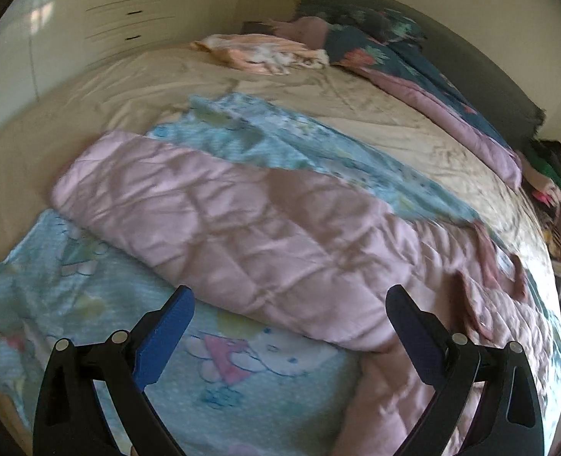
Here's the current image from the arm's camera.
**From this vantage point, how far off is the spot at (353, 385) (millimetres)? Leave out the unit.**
173

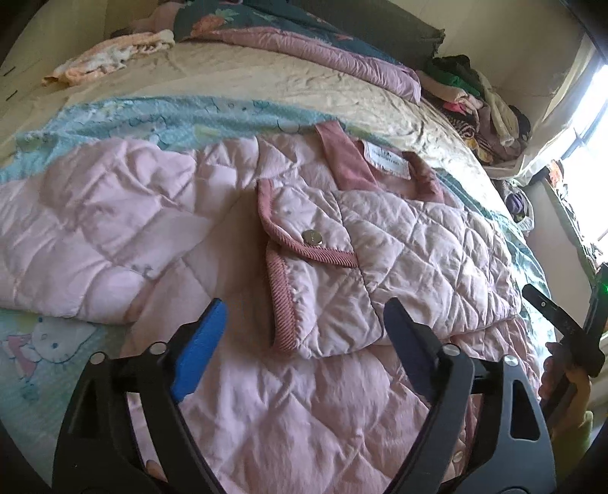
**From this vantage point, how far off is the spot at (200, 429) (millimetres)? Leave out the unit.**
94

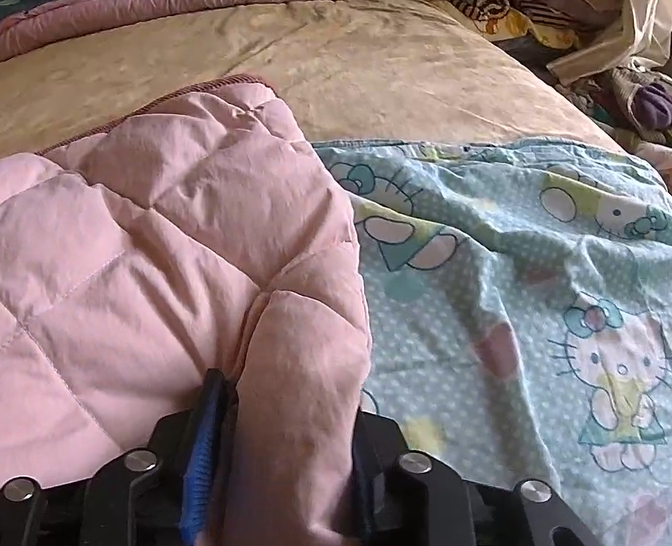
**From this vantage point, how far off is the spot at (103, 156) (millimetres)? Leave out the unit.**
154

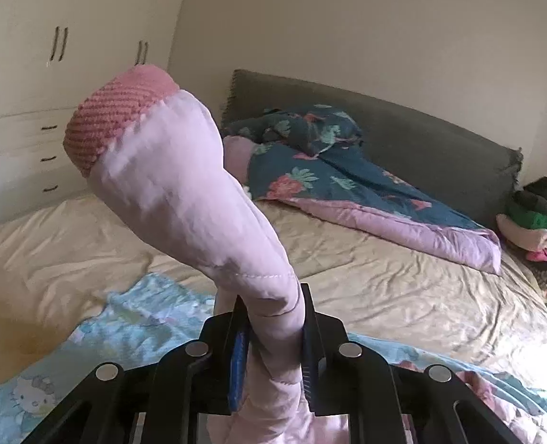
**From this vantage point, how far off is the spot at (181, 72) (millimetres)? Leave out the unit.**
2244

